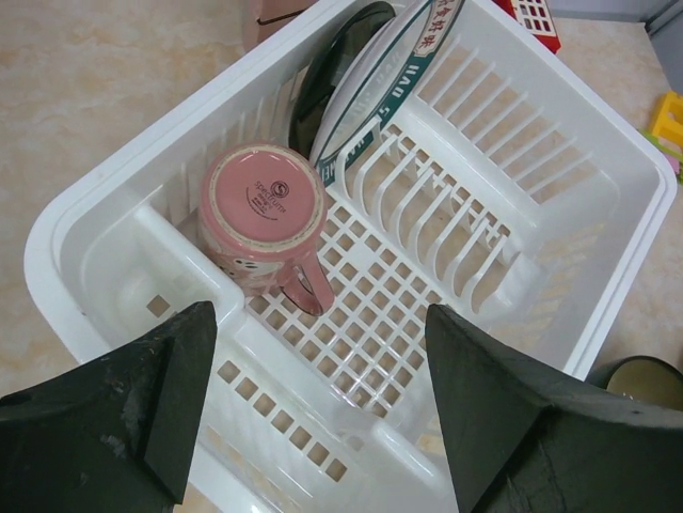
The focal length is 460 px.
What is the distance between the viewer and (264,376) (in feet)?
1.221

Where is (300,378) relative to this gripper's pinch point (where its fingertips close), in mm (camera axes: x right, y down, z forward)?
(-25, 77, 212)

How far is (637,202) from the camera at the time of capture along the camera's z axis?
40.4 centimetres

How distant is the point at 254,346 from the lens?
356 millimetres

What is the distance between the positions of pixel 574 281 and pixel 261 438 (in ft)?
0.941

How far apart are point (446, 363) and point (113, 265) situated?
0.242 m

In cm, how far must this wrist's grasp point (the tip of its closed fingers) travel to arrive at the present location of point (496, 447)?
7.2

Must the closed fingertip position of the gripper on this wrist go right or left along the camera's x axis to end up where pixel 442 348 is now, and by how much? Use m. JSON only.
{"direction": "right", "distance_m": 0.036}

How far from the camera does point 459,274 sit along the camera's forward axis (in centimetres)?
46.8

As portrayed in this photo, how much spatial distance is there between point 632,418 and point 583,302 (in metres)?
0.329

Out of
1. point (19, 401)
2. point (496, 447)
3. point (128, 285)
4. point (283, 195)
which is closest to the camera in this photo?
point (19, 401)

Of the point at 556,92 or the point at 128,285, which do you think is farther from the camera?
the point at 556,92

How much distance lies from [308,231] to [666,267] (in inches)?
19.84

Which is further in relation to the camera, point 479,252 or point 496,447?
point 479,252

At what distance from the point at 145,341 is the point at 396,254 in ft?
1.188

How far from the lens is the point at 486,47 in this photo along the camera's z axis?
0.419 meters

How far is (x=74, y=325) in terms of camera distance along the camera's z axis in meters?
0.228

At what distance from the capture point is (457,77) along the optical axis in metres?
0.455

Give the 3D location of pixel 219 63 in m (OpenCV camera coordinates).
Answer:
(-0.127, -0.199, 0.468)

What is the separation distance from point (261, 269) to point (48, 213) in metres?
0.129

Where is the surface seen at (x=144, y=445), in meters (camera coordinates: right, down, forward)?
(-0.039, 0.037, 0.089)

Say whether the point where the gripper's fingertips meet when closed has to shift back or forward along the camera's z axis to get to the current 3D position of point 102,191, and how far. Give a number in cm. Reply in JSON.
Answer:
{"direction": "forward", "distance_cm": 10.4}

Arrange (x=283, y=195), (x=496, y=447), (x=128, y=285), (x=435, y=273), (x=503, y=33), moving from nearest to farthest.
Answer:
1. (x=496, y=447)
2. (x=283, y=195)
3. (x=128, y=285)
4. (x=503, y=33)
5. (x=435, y=273)

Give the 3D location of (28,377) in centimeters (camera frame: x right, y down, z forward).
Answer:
(-23.9, 9.2, 33.6)

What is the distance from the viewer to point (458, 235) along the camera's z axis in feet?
1.587

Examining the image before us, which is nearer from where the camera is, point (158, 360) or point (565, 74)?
point (158, 360)

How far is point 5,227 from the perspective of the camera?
1.181 feet
